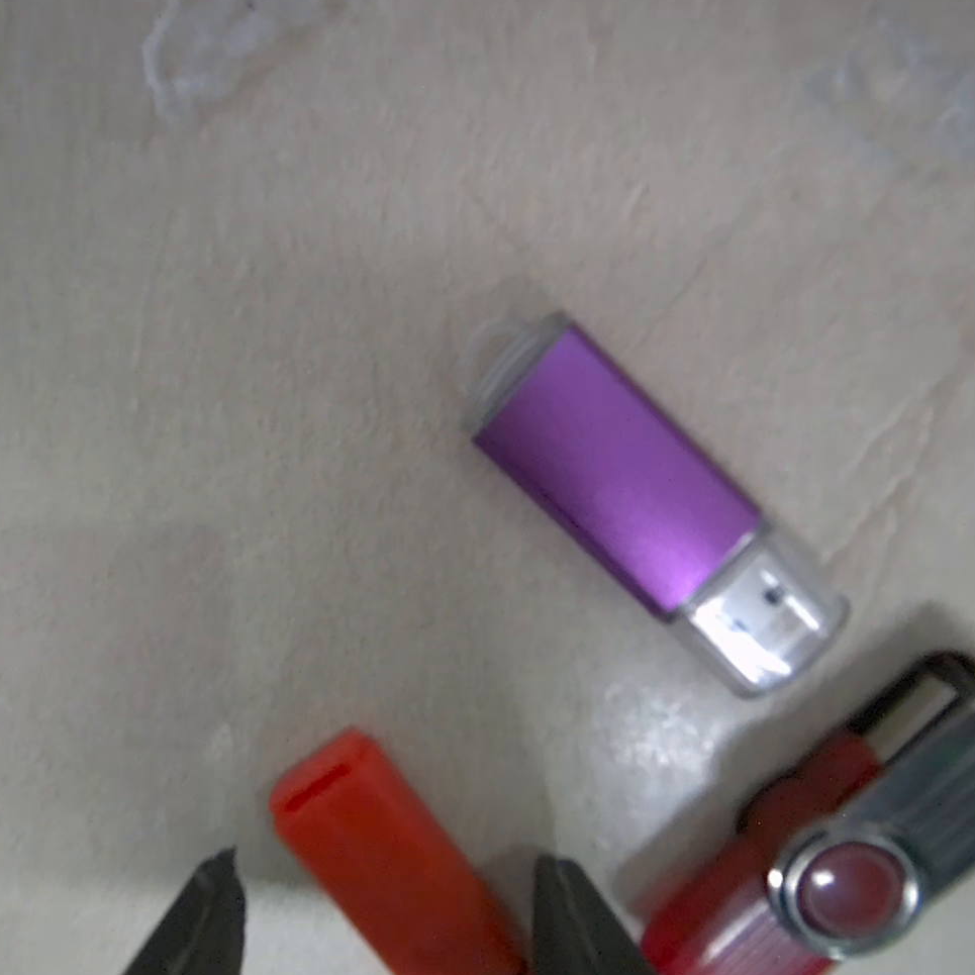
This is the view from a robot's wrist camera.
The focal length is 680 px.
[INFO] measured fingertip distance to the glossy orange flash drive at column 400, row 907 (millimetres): 7
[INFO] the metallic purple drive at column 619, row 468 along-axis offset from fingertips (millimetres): 9
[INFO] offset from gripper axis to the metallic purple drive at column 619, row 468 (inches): 1.0 to the right and 2.3 up
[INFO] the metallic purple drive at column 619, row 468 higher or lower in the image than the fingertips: higher
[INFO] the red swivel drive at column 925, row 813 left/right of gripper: right
